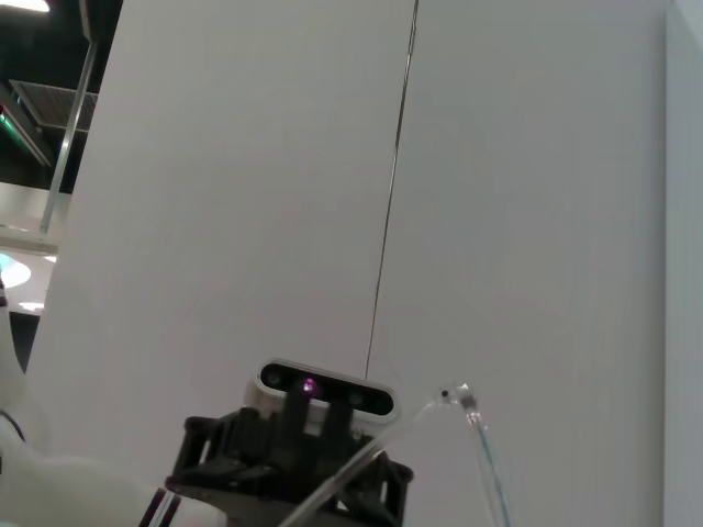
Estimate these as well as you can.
[INFO] closest between the spot at (29, 53) and the spot at (588, 307): spot at (588, 307)
[INFO] distance camera to the spot at (616, 217) (cm): 83
[INFO] the spot at (616, 217) to the spot at (588, 307) dist (cm): 12
